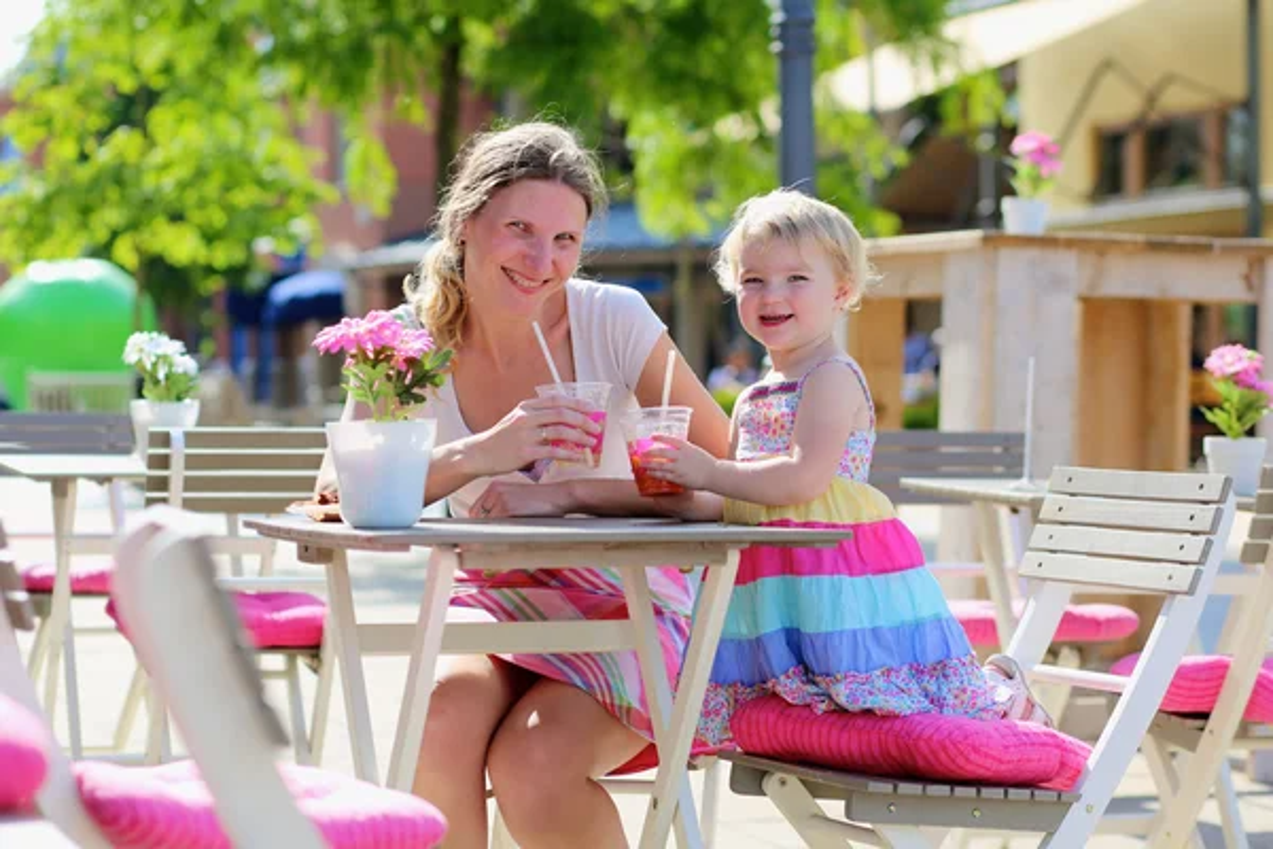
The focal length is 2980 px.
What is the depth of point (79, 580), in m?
8.05
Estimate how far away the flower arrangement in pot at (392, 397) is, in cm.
445.8
